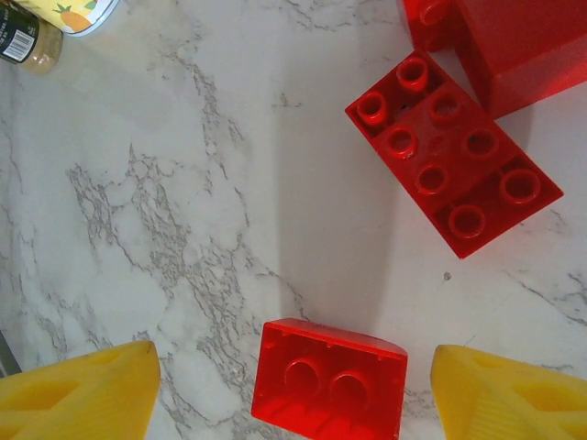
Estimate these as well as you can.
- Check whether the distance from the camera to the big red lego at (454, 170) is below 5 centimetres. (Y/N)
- N.
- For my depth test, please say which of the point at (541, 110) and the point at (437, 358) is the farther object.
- The point at (541, 110).
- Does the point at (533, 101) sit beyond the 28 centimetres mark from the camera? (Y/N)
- N.
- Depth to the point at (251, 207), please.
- 16.0 centimetres.
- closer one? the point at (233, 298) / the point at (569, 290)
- The point at (569, 290).
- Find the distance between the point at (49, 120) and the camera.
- 24.2 centimetres.
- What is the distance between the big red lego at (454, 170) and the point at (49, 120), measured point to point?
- 25.8 centimetres.
